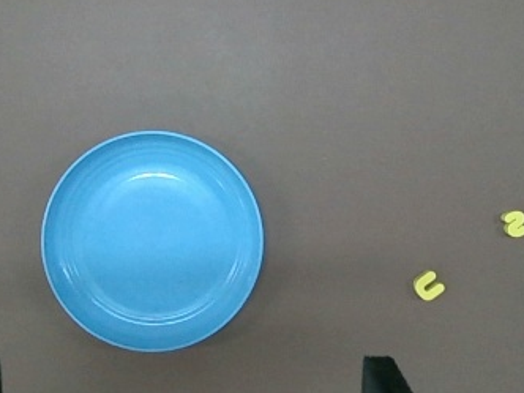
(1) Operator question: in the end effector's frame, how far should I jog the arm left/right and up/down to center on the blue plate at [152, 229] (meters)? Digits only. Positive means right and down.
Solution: (-0.055, 0.057)
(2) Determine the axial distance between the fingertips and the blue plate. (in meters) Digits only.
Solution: 0.394
